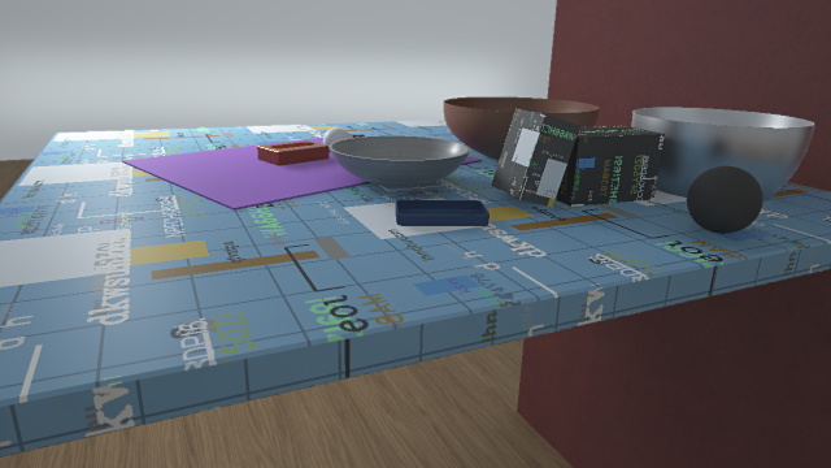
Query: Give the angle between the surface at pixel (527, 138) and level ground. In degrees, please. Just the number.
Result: 74
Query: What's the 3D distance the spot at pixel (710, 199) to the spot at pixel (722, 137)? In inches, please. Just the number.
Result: 4.8
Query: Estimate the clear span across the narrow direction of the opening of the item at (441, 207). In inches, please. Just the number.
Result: 1.8
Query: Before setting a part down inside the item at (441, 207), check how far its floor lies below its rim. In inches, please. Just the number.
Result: 0.3
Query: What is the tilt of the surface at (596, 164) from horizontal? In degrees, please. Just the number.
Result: 90
